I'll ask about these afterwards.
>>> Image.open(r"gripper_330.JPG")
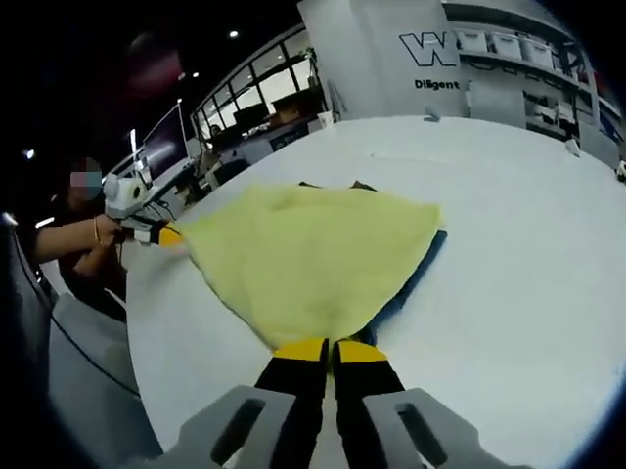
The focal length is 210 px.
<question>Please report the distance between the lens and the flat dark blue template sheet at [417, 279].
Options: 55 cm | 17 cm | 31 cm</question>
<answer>17 cm</answer>
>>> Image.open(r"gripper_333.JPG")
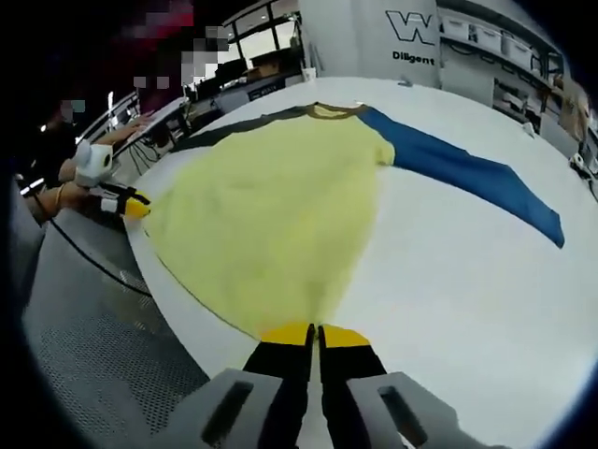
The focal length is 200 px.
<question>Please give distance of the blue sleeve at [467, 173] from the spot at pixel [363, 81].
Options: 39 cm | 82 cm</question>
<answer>82 cm</answer>
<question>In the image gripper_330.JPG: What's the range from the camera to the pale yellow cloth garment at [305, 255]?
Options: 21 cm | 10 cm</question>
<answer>21 cm</answer>
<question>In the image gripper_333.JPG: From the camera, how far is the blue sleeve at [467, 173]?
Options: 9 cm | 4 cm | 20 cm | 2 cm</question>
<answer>20 cm</answer>
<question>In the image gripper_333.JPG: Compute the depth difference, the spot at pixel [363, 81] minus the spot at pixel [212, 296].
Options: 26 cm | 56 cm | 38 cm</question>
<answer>56 cm</answer>
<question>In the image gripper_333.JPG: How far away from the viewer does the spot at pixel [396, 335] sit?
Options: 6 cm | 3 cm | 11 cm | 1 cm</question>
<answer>11 cm</answer>
